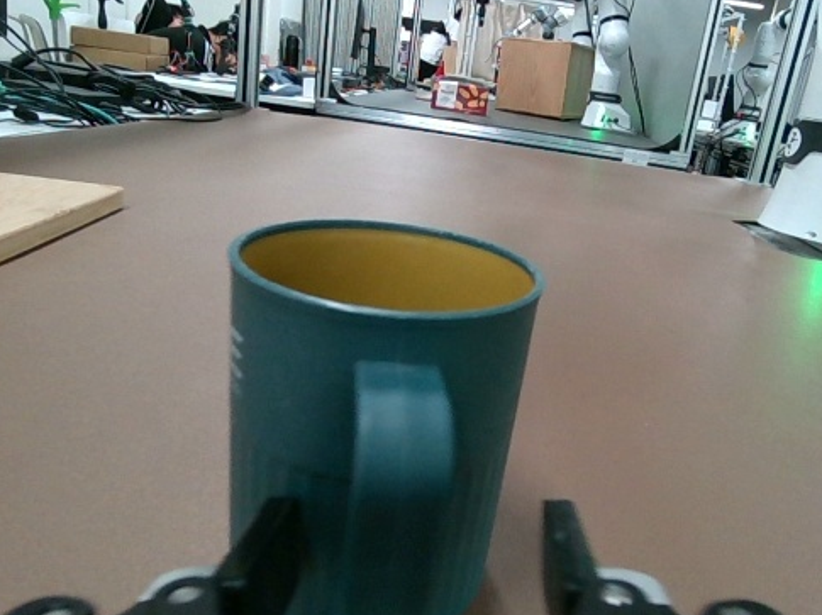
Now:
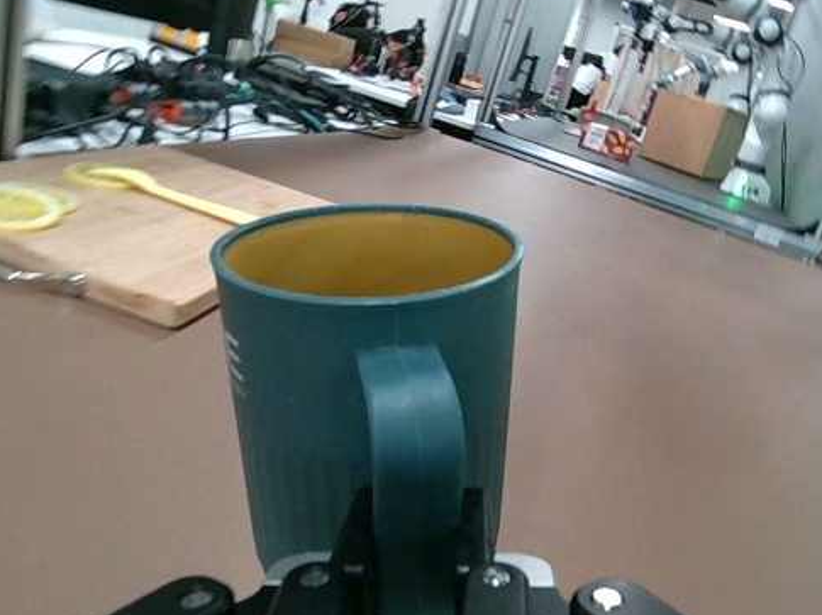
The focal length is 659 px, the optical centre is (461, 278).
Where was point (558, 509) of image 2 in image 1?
hidden
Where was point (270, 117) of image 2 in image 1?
[38, 116]
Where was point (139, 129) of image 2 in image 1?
out of view
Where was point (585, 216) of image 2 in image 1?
[439, 162]
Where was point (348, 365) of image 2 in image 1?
moved
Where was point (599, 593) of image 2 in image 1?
on the gripper
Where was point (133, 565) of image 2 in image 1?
out of view
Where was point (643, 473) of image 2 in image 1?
[521, 429]
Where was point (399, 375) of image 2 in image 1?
moved
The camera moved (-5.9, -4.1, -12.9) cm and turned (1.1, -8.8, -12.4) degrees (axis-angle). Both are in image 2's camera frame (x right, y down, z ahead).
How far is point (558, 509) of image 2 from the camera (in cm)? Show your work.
Match in image 1: hidden, so can't triangulate
Depth ≈ 34.6 cm
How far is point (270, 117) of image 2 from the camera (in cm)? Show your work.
Match in image 1: (38, 116)
Lens distortion: small
With the camera's turn undone = (38, 116) rotated by (-1.1, 8.8, 12.4) degrees = (208, 71)
Disparity in x = 208 - 270 = -62 px
Pixels from centre = 208 - 461 = -253 px
Depth = (focal length * move right - pixels from centre * move ahead) / disparity = (659 * (-5.9) - (-253) * (-12.9)) / (-62) = (-3888.1 - 3263.7) / (-62) = -7151.8 / (-62) = 115.4 cm
